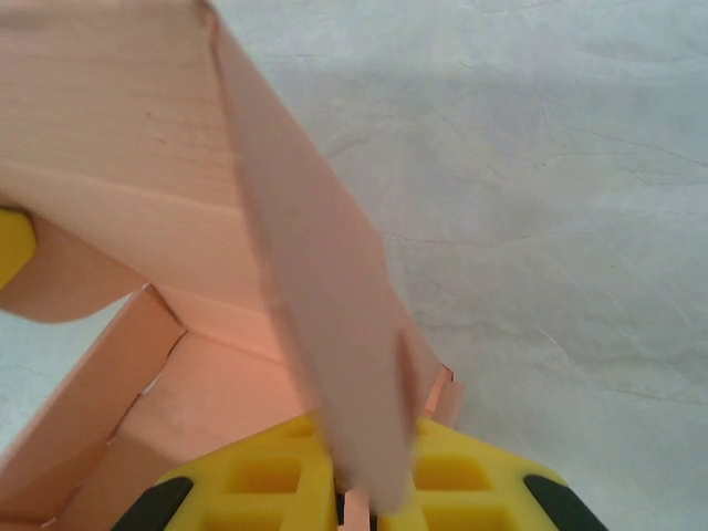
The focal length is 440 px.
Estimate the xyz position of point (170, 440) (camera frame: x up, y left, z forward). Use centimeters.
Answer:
(-8.1, 8.3, 20.0)

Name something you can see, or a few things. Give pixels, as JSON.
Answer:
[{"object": "upright side panel", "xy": [321, 299]}]

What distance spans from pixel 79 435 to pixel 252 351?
0.081m

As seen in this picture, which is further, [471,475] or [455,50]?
[455,50]

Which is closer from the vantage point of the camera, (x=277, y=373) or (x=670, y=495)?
(x=670, y=495)

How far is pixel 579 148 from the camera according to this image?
20.0 centimetres

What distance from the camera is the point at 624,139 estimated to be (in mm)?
195

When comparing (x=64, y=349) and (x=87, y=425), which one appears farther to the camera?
(x=64, y=349)

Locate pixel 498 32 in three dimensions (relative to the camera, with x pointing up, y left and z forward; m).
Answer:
(0.130, -0.083, 0.239)

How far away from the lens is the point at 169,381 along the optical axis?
21.4cm

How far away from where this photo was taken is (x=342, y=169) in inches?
9.47

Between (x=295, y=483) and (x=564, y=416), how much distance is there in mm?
133

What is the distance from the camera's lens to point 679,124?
189 millimetres

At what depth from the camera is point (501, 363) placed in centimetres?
17.8

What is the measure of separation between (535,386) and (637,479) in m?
0.043

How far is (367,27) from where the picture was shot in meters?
0.273

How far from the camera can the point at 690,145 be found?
0.185 meters
